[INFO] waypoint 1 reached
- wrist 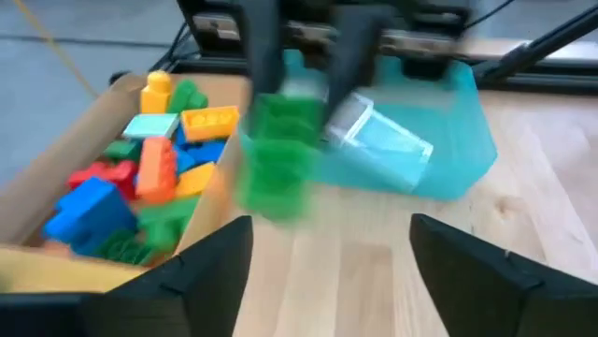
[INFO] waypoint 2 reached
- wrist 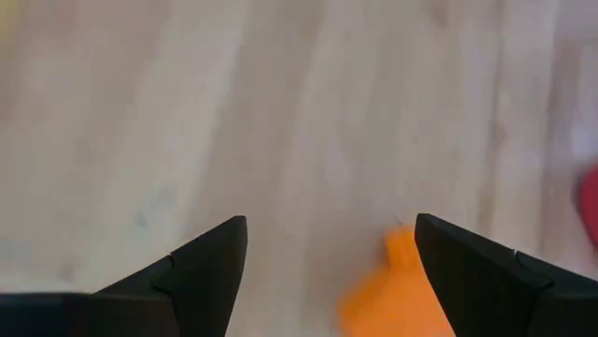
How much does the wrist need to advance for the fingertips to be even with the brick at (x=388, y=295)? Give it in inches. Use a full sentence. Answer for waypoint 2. Only counting the approach direction, the brick at (x=388, y=295) is forward of the fingertip plane by 2.0 in.
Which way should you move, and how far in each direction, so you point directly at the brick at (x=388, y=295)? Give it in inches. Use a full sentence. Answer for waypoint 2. Before approaching the brick at (x=388, y=295), the arm must first move 1.7 in right and 3.1 in down.
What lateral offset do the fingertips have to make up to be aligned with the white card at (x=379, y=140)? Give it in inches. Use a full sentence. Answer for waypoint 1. The TCP must translate sideways to align with the white card at (x=379, y=140), by 2.9 in right.
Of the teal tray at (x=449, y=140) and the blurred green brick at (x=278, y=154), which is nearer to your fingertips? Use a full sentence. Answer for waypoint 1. Of the two candidates, the teal tray at (x=449, y=140) and the blurred green brick at (x=278, y=154), the one nearest the TCP is the blurred green brick.
